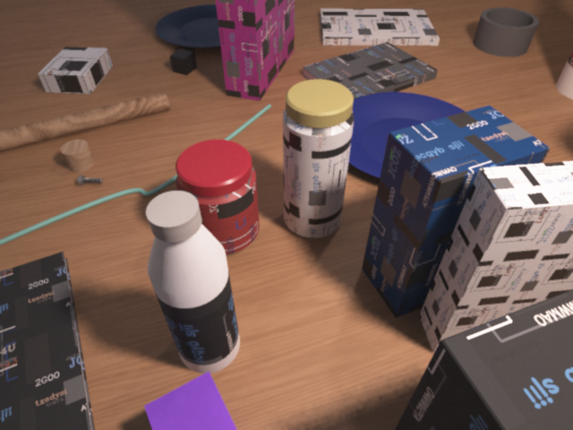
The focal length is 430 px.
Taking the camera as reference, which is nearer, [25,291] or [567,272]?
[567,272]

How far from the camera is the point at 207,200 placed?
0.375 m

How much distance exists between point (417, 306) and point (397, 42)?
1.809ft

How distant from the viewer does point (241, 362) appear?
1.156 feet

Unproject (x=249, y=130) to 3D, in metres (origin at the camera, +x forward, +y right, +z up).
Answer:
(0.584, -0.051, 0.116)

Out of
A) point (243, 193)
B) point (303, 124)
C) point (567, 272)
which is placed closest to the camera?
point (567, 272)

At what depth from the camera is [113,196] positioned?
487 mm

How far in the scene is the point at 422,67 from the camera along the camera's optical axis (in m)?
0.678

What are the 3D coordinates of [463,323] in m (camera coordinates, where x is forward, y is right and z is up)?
(0.325, 0.135, -0.083)

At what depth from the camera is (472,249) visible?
0.911 ft

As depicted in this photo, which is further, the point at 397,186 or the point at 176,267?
the point at 397,186

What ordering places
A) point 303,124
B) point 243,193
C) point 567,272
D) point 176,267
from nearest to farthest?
point 176,267 → point 567,272 → point 303,124 → point 243,193

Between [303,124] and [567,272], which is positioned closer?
[567,272]

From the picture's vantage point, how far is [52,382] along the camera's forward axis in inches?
13.01

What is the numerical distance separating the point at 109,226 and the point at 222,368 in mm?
211

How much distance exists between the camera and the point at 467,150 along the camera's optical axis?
0.288 m

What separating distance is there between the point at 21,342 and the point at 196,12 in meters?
0.714

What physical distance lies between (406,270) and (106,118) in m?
0.450

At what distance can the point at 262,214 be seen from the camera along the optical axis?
47.2 centimetres

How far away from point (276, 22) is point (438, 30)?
1.183ft

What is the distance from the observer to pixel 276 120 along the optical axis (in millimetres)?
601

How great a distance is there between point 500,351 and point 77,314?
0.346 m

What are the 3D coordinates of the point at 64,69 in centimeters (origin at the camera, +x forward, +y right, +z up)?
(64.3, -33.4, 21.9)
